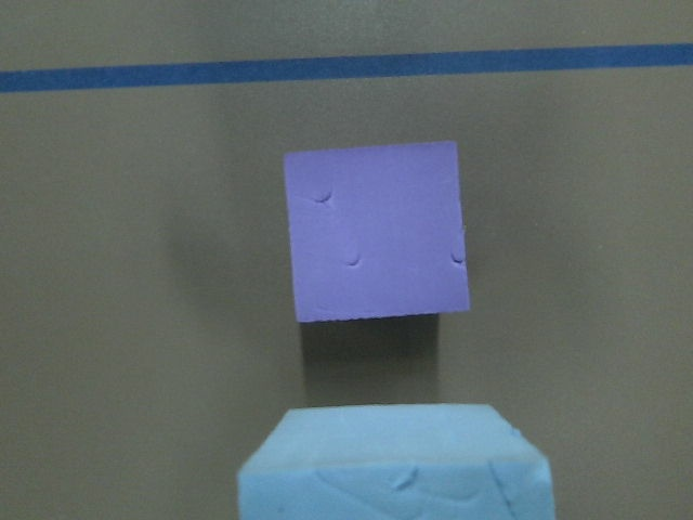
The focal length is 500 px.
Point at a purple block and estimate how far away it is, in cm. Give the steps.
Pixel: (376, 231)
Opposite edges: (289, 239), (463, 225)
Size in pixels = √((463 - 289)² + (239 - 225)²) = 175 px
Actual size ≈ 6.1 cm
Depth = focal length · actual size / size in pixels = 500 · 6.1 / 175 = 17.4 cm
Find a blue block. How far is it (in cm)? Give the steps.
Pixel: (394, 465)
Opposite edges: (245, 462), (548, 462)
Size in pixels = 548 - 245 = 303 px
Actual size ≈ 7.1 cm
Depth = focal length · actual size / size in pixels = 500 · 7.1 / 303 = 11.7 cm
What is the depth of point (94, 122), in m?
0.23
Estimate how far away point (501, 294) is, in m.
0.23
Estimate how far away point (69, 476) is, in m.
0.24
